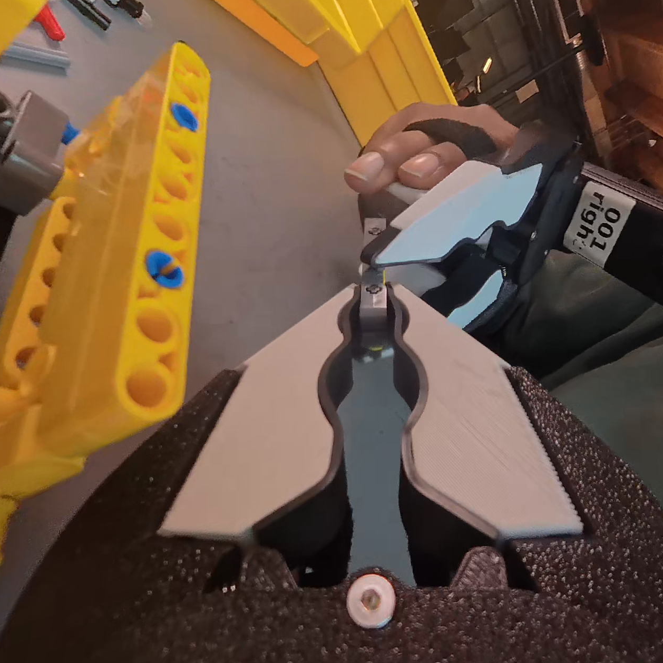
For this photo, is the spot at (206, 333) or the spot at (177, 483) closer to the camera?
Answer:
the spot at (177, 483)
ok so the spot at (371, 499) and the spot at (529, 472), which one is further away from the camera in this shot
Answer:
the spot at (371, 499)
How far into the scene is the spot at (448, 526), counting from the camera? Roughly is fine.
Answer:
7 cm
